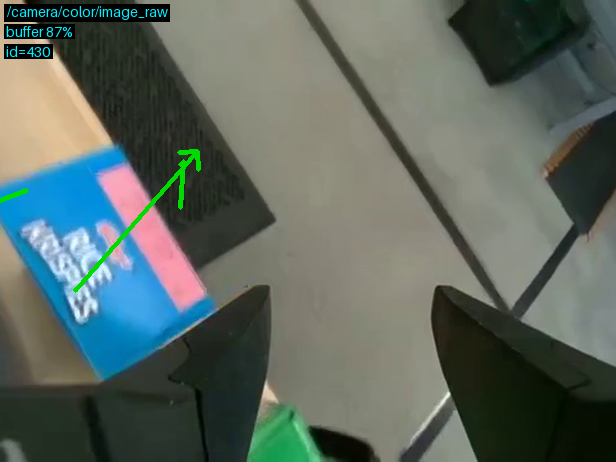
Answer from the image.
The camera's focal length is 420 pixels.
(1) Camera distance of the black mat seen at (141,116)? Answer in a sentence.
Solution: Its depth is about 0.67 m.
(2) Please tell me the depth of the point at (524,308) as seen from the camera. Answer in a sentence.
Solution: The camera is 1.89 m from the point at (524,308).
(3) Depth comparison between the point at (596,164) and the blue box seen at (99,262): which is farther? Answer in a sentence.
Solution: I'd go with the point at (596,164).
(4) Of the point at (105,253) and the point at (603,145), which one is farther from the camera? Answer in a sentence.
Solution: I think the point at (603,145).
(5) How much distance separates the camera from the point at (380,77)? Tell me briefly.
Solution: About 1.87 m.
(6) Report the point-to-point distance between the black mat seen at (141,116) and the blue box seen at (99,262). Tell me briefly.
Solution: Straight line: 0.61 m.
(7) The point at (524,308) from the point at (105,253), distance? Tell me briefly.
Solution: About 2.08 m, straight-line.
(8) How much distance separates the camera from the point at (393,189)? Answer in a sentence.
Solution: That's 1.72 m.
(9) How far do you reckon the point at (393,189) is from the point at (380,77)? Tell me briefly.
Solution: About 0.54 m apart.
